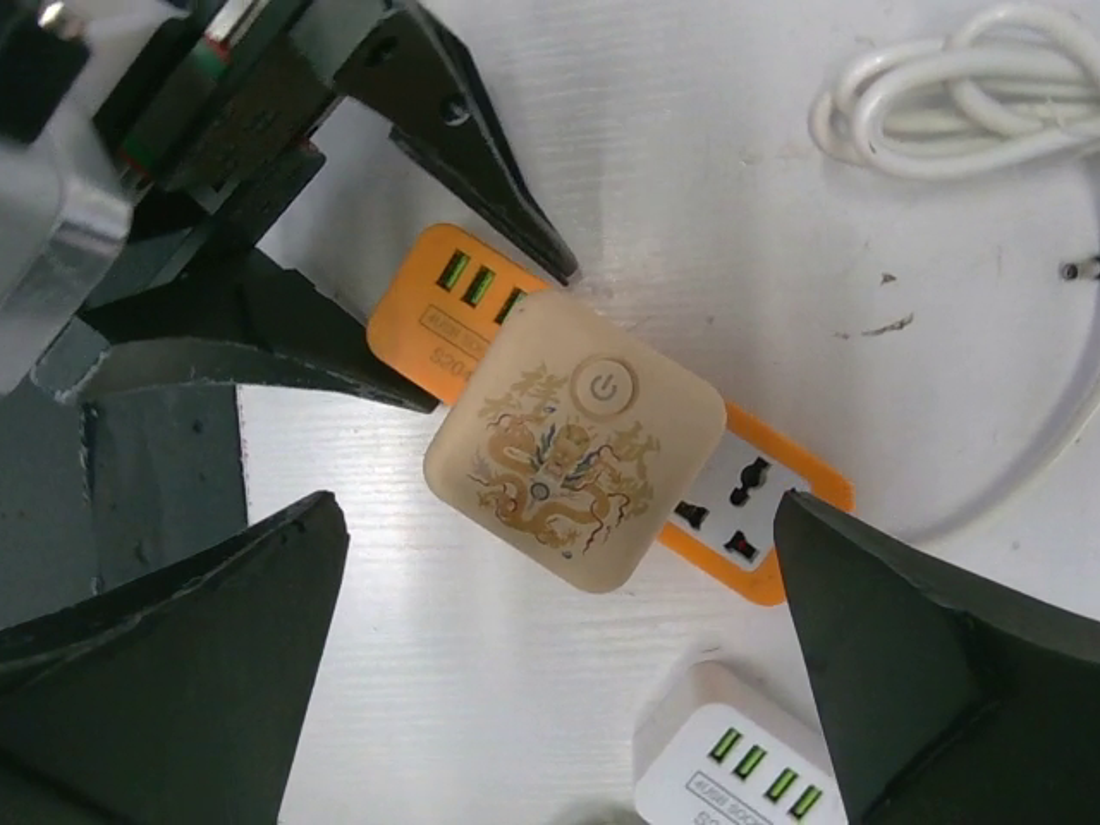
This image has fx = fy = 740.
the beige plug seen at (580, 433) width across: 5.4 cm.
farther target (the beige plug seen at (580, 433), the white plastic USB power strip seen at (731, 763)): The white plastic USB power strip.
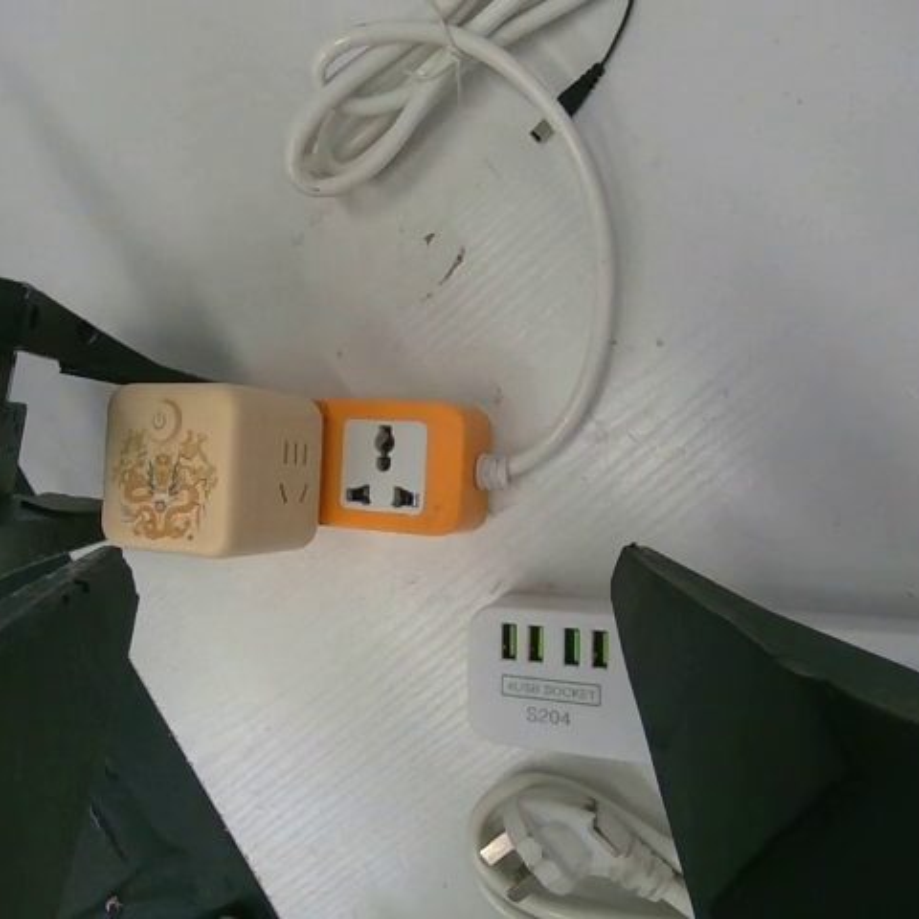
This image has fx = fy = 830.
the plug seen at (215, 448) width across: 7.3 cm.
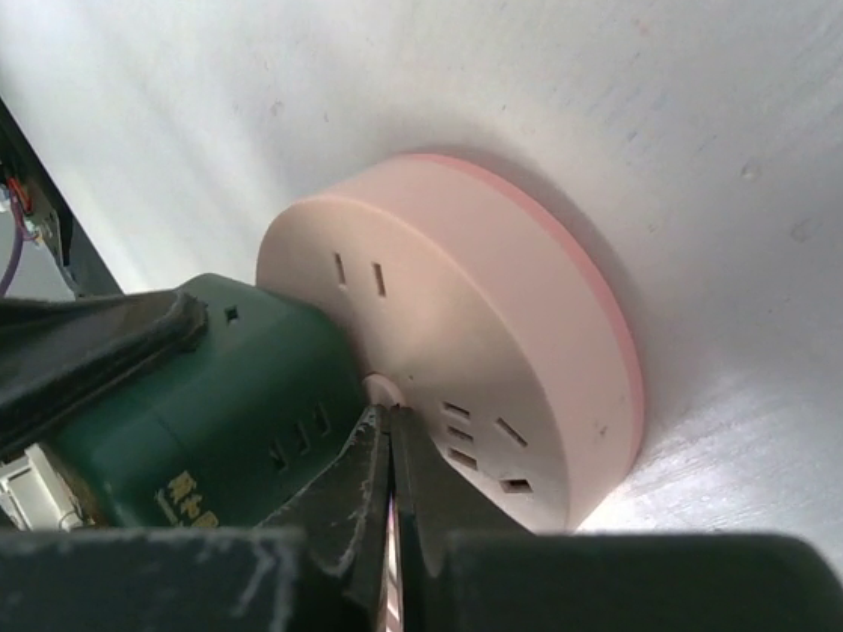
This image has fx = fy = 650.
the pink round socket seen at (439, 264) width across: 4.7 cm.
